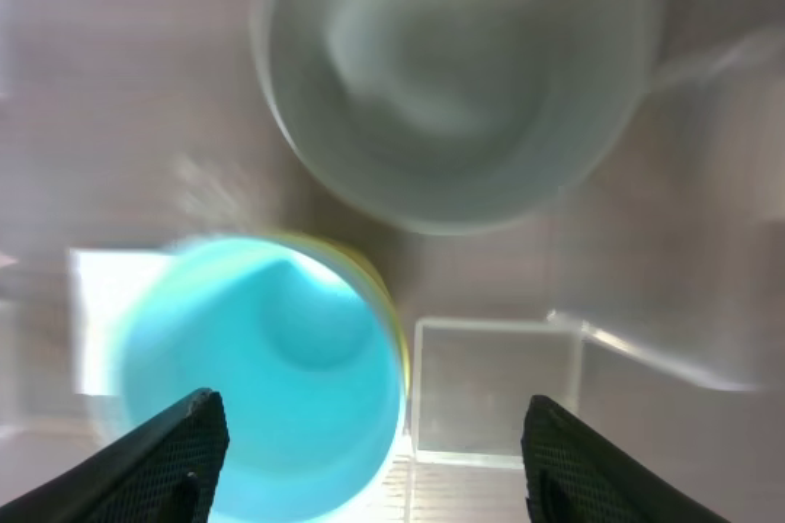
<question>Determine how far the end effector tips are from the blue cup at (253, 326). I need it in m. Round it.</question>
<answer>0.13</answer>
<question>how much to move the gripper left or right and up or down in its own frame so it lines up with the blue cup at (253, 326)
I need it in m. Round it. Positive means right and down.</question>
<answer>(-0.05, 0.05)</answer>
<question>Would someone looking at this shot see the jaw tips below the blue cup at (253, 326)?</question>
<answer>yes</answer>
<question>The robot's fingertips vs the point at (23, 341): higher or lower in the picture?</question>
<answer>lower</answer>
